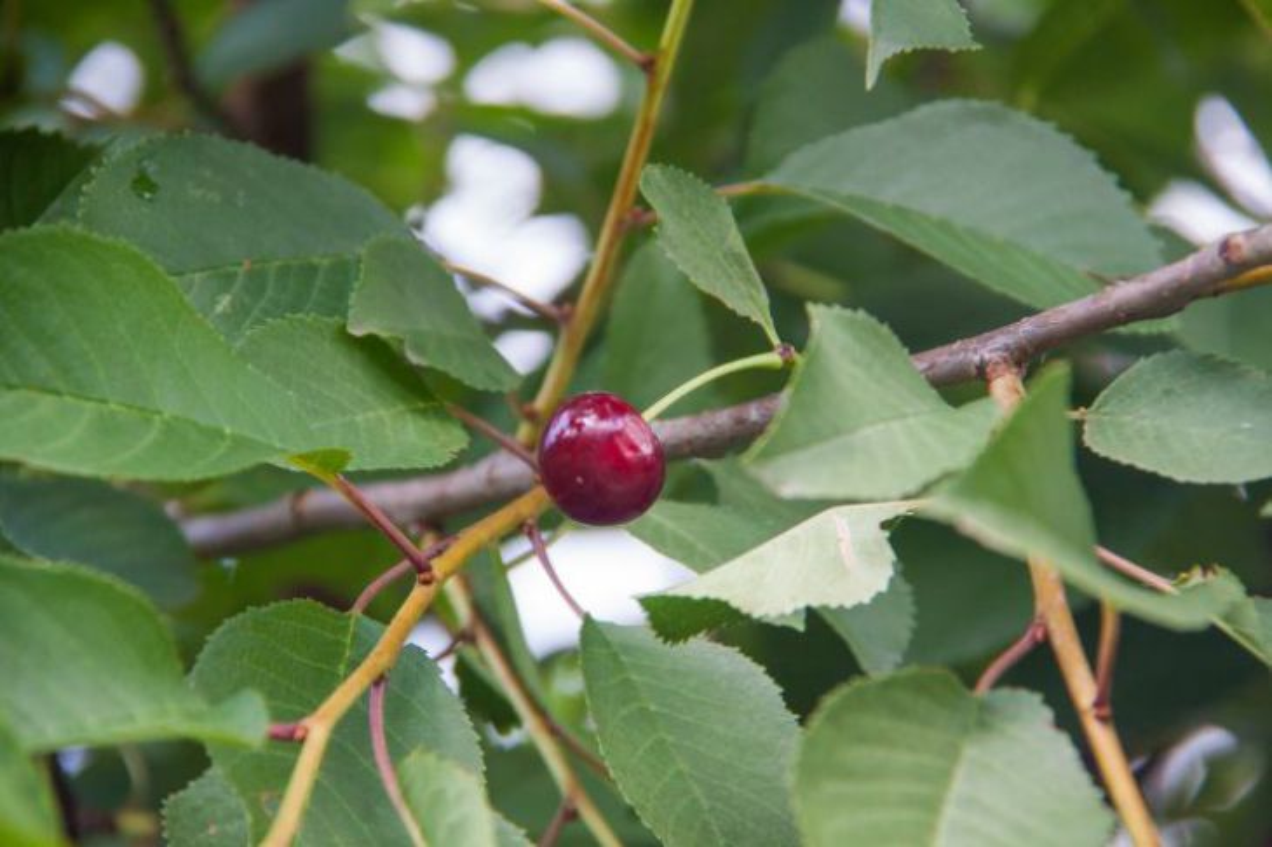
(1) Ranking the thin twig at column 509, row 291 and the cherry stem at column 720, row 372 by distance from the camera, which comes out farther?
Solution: The thin twig is farther.
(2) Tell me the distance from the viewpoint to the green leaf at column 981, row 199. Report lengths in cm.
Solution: That's 39.4 centimeters.
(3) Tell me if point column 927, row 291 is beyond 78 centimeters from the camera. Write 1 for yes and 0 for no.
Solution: 0
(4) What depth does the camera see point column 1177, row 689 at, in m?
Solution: About 0.505 meters.
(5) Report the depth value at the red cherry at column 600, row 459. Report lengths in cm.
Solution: I'd say 32.2 centimeters.
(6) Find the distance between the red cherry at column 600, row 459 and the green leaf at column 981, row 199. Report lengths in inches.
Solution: roughly 4.0 inches
